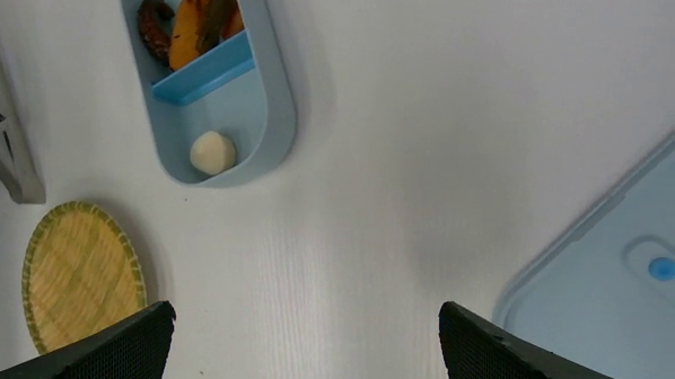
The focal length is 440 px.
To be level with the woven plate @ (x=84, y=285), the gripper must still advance 6 inches.
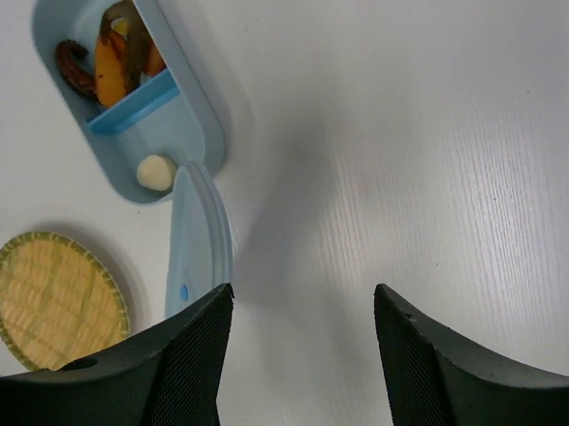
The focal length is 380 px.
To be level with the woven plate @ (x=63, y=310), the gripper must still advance 5 inches.
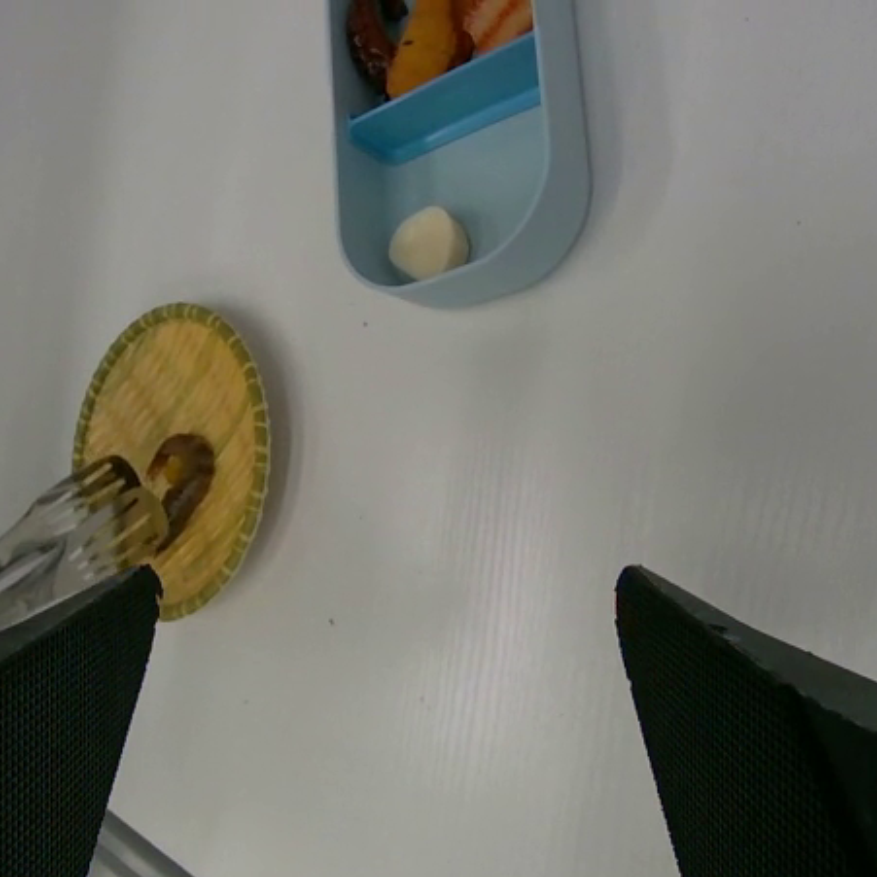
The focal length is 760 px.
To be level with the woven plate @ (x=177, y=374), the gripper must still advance 10 inches.
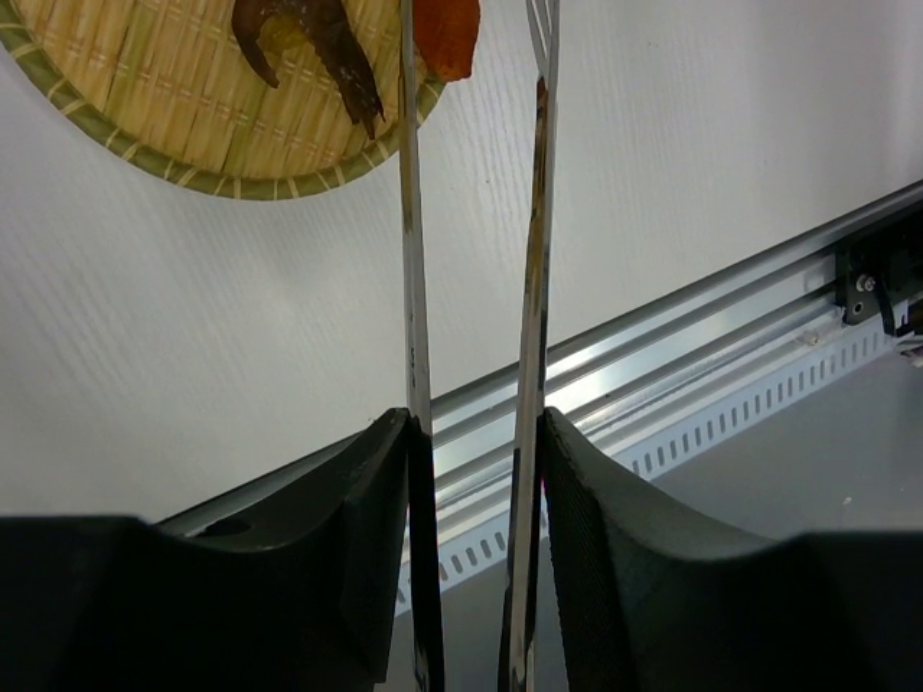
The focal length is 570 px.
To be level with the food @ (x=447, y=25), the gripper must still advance 6 inches.
